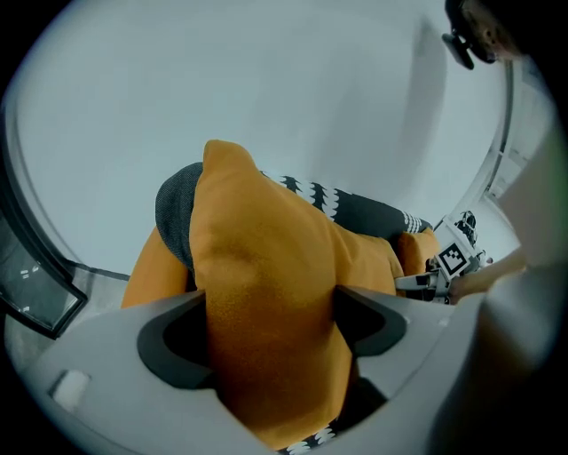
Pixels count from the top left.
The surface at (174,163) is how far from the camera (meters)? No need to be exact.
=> 0.21 m.
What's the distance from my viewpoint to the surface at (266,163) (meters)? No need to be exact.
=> 0.26 m.
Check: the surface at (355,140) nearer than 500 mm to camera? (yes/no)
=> Yes.
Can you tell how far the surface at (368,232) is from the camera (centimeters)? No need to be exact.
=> 38 cm.
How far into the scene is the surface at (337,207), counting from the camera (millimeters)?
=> 315 mm.
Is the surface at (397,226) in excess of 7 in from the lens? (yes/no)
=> Yes.
